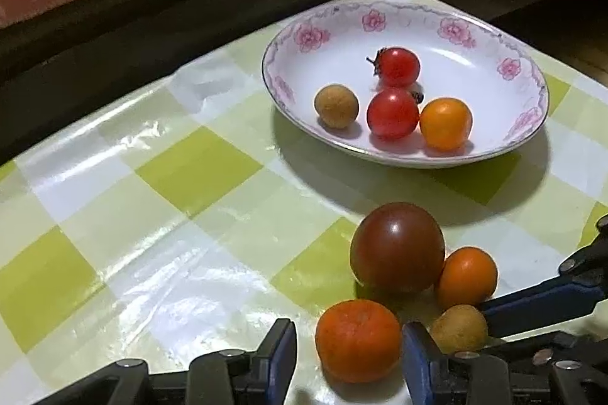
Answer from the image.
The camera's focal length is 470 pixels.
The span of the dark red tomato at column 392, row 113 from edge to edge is 29 millimetres.
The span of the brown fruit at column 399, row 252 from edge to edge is 40 millimetres.
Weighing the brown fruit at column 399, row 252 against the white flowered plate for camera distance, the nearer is the brown fruit.
